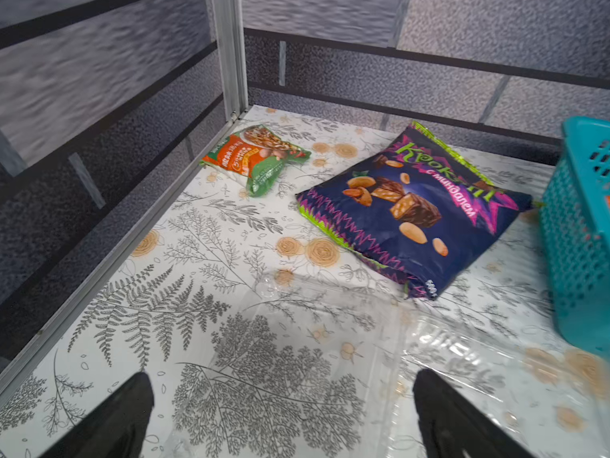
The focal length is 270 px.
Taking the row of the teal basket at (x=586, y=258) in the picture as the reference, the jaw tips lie below it.
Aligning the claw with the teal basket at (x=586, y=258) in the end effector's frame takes 10.6 inches right and 1.6 inches down.
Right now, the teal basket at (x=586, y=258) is 12.0 inches from the gripper tips.
